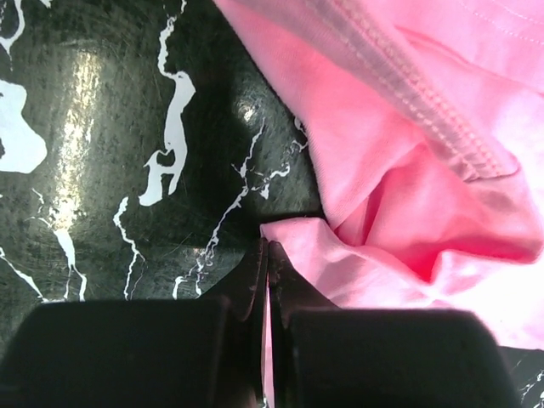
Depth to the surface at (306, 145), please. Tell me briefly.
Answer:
Roughly 136mm from the viewpoint.
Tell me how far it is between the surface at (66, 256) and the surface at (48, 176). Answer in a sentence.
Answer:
My estimate is 34mm.
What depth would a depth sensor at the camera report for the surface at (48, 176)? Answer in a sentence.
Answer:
It's roughly 117mm from the lens.
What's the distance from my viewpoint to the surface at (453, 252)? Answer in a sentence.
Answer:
It's about 154mm away.
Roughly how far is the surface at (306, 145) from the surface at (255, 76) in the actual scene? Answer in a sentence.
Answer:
My estimate is 34mm.
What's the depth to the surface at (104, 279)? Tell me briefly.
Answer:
About 139mm from the camera.
